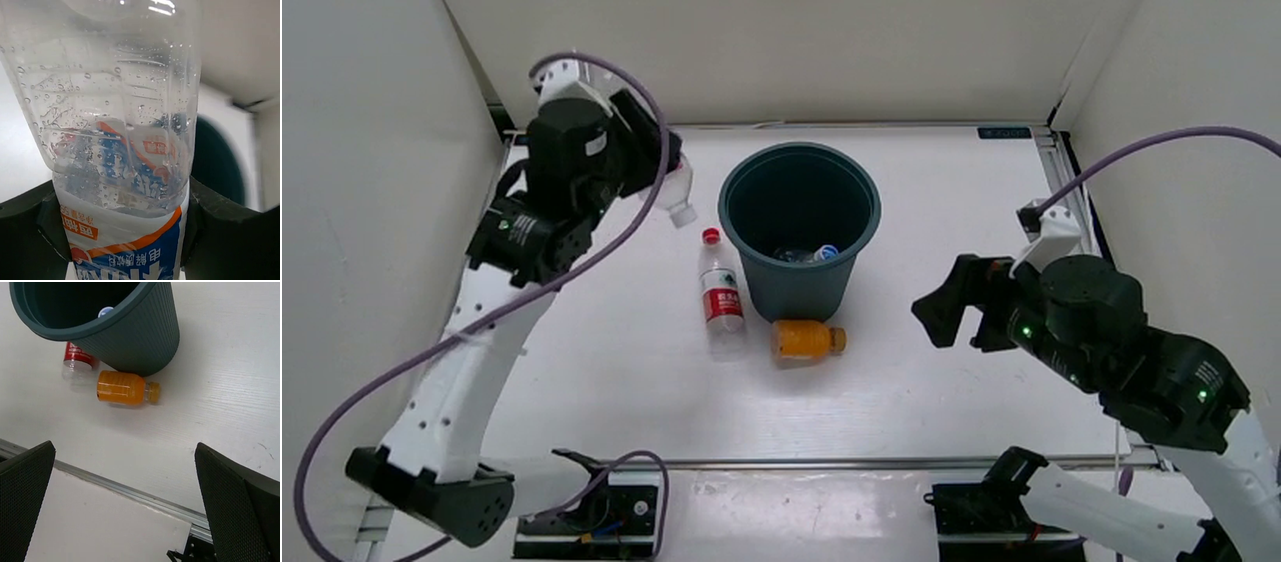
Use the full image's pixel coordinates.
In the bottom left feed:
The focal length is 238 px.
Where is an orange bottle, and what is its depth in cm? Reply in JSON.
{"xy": [121, 388], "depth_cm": 44.0}
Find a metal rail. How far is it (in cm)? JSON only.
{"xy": [121, 483], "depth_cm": 47.7}
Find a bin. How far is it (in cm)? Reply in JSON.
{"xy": [139, 331], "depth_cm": 31.7}
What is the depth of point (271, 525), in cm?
6.5
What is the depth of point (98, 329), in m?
0.27
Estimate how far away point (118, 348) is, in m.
0.34
